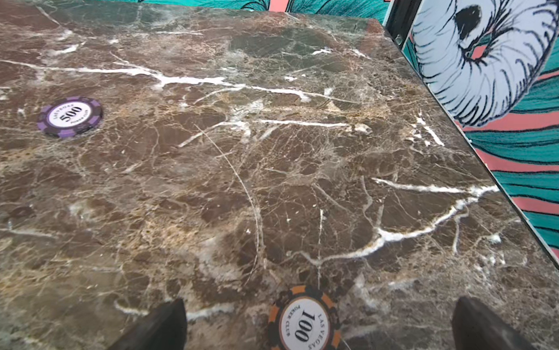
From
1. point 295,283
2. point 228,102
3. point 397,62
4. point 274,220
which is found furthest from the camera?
point 397,62

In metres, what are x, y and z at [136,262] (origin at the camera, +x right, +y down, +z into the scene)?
(-0.079, 0.045, 0.171)

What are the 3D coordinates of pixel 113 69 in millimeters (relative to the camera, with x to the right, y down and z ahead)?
(-146, -89, 263)

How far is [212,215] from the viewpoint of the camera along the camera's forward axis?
0.624 feet

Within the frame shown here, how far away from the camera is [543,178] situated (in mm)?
237

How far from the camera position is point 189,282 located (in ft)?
0.55

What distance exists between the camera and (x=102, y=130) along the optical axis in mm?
222

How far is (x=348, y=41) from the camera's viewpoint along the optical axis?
34.2cm

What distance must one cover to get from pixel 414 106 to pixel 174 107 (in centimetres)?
23.7

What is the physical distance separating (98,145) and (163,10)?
199 millimetres

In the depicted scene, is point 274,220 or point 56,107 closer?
point 274,220

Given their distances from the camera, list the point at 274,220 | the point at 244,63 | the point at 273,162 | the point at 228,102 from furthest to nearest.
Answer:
the point at 244,63
the point at 228,102
the point at 273,162
the point at 274,220

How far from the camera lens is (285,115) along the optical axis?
25.0 cm

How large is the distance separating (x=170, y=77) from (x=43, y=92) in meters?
0.09

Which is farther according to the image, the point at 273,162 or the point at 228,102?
the point at 228,102

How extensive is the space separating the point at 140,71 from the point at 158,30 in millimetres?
70

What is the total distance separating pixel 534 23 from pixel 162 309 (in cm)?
36.3

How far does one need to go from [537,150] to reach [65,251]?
0.38 metres

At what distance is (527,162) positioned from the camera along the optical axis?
0.821ft

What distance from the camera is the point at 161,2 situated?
0.36 metres

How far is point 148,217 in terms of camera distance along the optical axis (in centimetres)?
18.7

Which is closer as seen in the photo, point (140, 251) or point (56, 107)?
point (140, 251)

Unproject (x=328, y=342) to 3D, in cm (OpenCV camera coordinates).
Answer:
(2.8, 8.4, 15.2)
